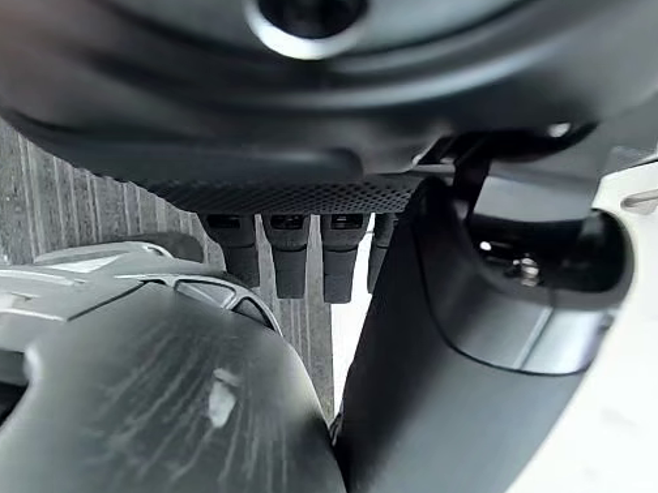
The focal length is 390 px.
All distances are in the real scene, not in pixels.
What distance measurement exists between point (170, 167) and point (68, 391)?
4.2 cm

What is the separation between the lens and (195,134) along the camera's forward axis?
0.056 meters

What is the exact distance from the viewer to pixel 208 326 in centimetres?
10.6

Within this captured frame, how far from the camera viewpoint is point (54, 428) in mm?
58

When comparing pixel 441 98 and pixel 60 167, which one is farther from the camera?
pixel 60 167

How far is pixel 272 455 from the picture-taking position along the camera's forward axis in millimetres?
78

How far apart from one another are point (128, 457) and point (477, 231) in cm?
6.7

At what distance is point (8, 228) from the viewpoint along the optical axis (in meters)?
0.451

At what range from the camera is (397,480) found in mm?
80

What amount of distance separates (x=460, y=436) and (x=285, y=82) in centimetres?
6.5

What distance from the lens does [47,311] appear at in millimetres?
83

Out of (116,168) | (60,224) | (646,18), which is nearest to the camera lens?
(646,18)

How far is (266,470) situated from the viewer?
0.242ft

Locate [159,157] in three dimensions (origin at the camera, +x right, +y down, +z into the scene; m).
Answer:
(-0.026, -0.014, 0.062)

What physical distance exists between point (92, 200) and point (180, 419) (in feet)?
1.622

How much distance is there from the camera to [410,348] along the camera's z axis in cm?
6.7

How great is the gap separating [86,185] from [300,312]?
1.167 feet

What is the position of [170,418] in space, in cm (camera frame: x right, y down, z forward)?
(-3.0, 3.2, 7.1)

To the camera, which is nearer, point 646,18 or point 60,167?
point 646,18

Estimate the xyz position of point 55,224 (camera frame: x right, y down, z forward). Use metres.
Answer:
(-0.322, -0.025, 0.468)

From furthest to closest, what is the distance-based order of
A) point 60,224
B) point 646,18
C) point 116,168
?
point 60,224 → point 116,168 → point 646,18

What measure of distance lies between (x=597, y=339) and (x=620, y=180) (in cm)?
30.2

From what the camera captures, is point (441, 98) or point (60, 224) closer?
point (441, 98)
